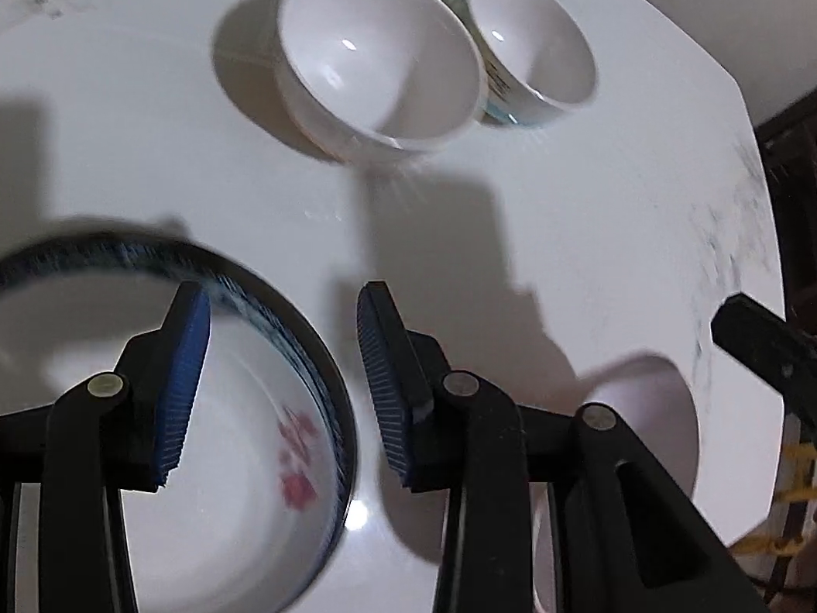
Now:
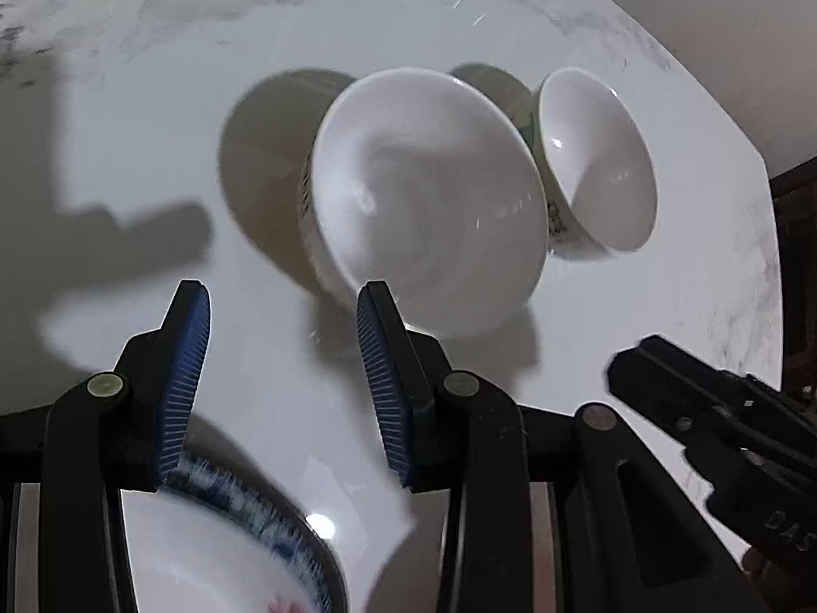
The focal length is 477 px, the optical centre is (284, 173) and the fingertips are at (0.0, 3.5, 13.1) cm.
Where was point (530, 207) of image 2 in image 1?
[466, 65]
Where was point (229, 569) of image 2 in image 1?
[240, 391]
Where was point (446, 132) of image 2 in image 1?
[391, 17]
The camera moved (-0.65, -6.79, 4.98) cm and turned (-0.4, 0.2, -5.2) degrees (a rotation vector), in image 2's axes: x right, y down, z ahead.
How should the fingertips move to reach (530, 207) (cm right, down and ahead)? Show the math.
Same point in image 1: (466, 65)
Lens distortion: too large to triangulate
Depth by eye: about 19.7 cm
Right of the camera: about 11.2 cm
Down from the camera: about 1.6 cm
Offset = (right, down, depth) - fingertips = (11.2, 1.6, 19.7) - (0.0, 3.5, 13.1) = (11.2, -1.9, 6.6) cm
If I closed now, would that point be between the fingertips? no
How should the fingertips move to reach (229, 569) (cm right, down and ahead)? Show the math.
Same point in image 1: (240, 391)
Lens distortion: too large to triangulate
Depth by eye: about 13.5 cm
Right of the camera: about -2.1 cm
Down from the camera: about 15.2 cm
Offset = (right, down, depth) - fingertips = (-2.1, 15.2, 13.5) - (0.0, 3.5, 13.1) = (-2.1, 11.7, 0.4) cm
If I closed now, would that point be between the fingertips? no
